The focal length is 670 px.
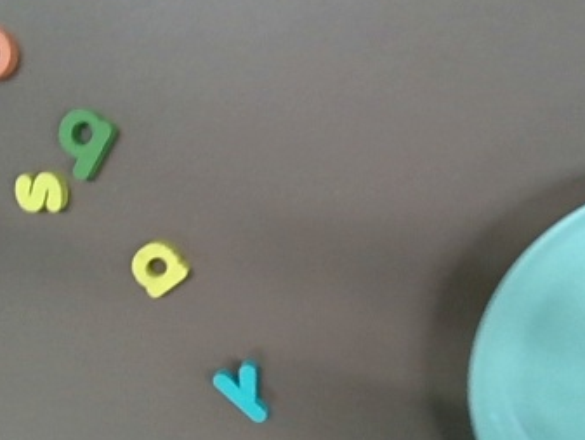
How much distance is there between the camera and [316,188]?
13.19 inches

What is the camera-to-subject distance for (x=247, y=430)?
0.365 m

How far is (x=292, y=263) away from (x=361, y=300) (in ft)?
0.132

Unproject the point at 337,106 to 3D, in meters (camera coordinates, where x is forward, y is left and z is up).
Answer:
(0.326, -0.022, 0.054)

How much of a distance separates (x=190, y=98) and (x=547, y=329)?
8.27 inches

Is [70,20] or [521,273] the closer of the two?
[521,273]

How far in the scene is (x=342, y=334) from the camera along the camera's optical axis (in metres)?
0.349

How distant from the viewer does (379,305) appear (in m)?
0.343

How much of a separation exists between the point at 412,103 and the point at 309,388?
0.515 ft

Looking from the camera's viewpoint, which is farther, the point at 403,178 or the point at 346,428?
the point at 346,428

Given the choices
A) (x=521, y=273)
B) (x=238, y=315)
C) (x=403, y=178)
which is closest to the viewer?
(x=521, y=273)

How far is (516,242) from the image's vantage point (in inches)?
12.98

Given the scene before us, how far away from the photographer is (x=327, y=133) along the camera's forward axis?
0.329 metres

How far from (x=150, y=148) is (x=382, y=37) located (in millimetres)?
127

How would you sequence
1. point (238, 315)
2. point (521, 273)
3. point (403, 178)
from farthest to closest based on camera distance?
point (238, 315)
point (403, 178)
point (521, 273)

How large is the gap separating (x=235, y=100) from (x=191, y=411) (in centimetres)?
16.9

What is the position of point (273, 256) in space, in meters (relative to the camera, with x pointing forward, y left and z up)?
(0.344, 0.010, -0.019)

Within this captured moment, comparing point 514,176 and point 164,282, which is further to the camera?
point 164,282

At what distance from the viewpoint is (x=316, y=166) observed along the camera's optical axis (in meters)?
0.333

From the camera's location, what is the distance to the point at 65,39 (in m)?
0.332

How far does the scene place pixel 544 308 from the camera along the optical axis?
325mm

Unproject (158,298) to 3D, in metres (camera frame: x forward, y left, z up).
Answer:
(0.355, 0.070, -0.041)

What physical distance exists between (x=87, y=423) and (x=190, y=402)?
0.200 feet
